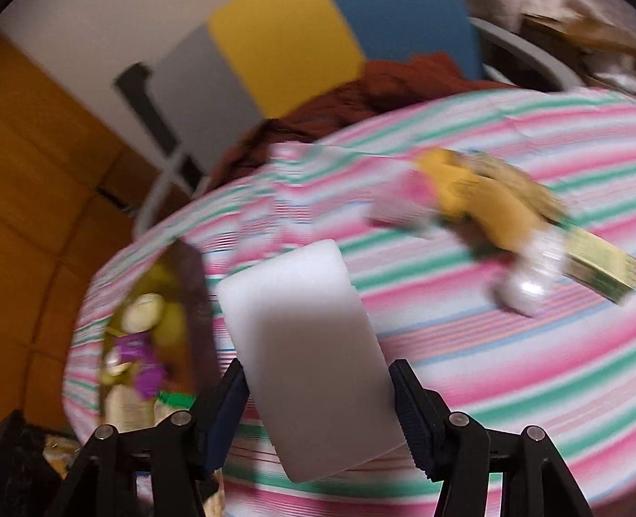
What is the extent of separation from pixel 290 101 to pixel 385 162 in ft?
2.24

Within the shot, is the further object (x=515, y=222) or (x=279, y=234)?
(x=279, y=234)

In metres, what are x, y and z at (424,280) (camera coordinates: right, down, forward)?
(0.092, 0.017, 0.230)

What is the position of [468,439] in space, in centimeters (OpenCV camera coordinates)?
(4.3, 4.9, 5.8)

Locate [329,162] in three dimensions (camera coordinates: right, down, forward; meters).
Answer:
(0.015, -0.131, 0.366)

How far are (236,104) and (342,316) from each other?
3.213 feet

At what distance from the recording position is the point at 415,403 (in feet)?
0.26

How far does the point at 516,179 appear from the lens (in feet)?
0.63

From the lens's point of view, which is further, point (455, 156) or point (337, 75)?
point (337, 75)

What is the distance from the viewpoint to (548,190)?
0.17 meters

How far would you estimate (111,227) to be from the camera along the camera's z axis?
107.2 cm

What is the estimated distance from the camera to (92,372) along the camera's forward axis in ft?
1.58

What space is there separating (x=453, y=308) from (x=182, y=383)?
0.32 m

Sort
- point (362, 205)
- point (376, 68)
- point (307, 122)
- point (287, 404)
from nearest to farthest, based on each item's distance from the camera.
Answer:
point (287, 404)
point (362, 205)
point (376, 68)
point (307, 122)

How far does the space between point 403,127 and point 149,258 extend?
0.56 metres

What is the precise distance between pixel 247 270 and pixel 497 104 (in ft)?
1.26

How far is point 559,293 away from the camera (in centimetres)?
16.3

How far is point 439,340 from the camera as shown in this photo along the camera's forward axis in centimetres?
19.6

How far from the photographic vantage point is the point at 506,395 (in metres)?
0.15

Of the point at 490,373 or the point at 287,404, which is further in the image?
the point at 490,373

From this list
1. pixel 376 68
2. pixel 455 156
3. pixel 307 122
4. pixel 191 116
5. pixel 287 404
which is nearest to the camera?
pixel 287 404

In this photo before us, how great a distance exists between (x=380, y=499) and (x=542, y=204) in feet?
0.86

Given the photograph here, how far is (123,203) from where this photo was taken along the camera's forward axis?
3.803 feet
